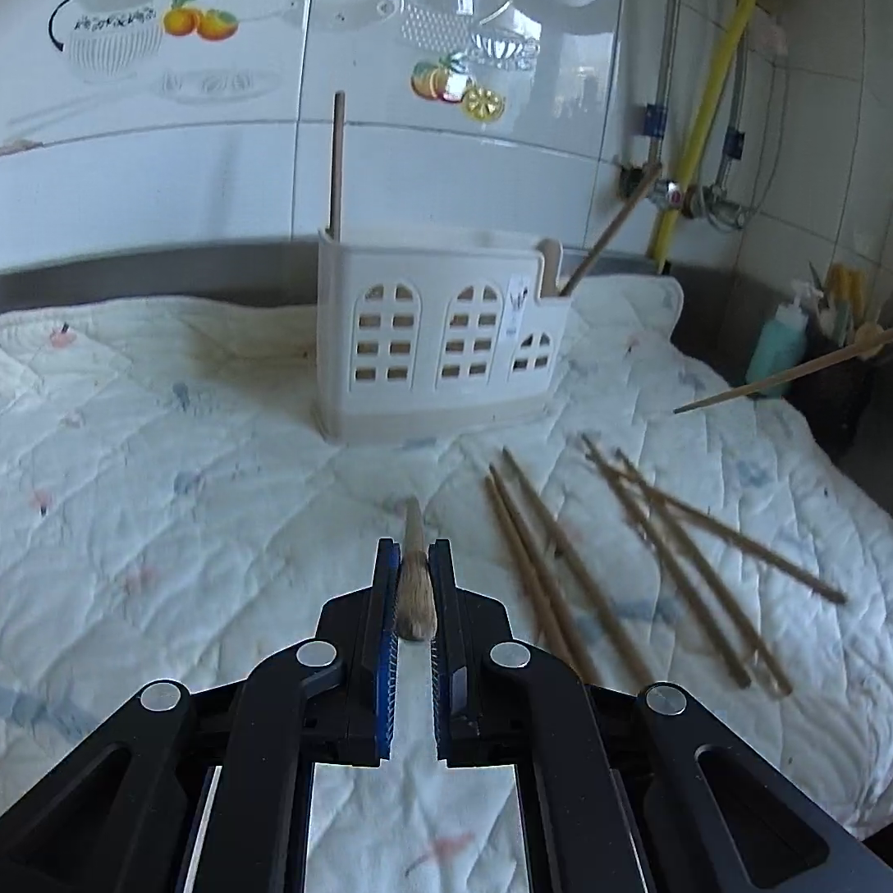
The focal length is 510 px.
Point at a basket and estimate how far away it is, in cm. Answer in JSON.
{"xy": [437, 334], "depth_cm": 34.0}
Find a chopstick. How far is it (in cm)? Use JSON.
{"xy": [638, 516], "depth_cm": 31.9}
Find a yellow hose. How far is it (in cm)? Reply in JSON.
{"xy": [720, 52], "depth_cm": 38.3}
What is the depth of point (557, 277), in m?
0.391
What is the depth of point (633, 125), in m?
0.477
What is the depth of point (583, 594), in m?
0.262
